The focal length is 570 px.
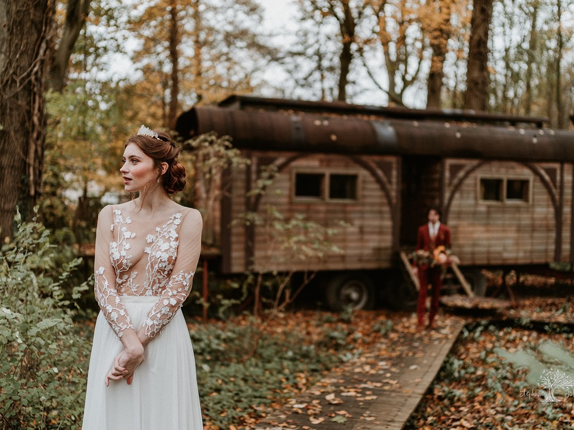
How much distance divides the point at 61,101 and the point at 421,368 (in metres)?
7.05

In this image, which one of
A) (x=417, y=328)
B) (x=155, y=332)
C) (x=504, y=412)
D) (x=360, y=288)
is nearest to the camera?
(x=155, y=332)

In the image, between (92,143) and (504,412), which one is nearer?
(504,412)

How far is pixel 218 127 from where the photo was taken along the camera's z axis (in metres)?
10.0

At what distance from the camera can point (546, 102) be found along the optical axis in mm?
28539

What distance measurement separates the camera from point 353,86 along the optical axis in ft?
73.6

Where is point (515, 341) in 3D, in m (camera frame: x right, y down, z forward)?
(3.35, 1.87, 8.31)

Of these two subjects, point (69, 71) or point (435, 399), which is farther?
point (69, 71)

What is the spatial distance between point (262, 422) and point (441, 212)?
827 centimetres

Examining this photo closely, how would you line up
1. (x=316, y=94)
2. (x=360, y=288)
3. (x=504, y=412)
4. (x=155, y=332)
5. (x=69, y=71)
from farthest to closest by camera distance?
(x=316, y=94)
(x=69, y=71)
(x=360, y=288)
(x=504, y=412)
(x=155, y=332)

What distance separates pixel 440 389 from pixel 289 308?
5579 mm

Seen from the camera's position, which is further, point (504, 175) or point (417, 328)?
point (504, 175)

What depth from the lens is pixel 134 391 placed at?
2694 mm

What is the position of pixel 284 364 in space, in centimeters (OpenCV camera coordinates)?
(-4, 202, 768)

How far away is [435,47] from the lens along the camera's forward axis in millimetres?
16982

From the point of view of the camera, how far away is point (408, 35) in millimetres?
17900

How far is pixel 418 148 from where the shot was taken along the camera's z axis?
39.0 ft

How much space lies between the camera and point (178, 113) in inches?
739

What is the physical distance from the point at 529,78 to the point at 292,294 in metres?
17.7

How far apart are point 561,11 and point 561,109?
19.0 feet

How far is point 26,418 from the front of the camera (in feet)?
14.4

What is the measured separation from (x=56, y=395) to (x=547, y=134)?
12.3 m

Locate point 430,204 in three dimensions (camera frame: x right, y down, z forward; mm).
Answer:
(3200, -234, 12637)
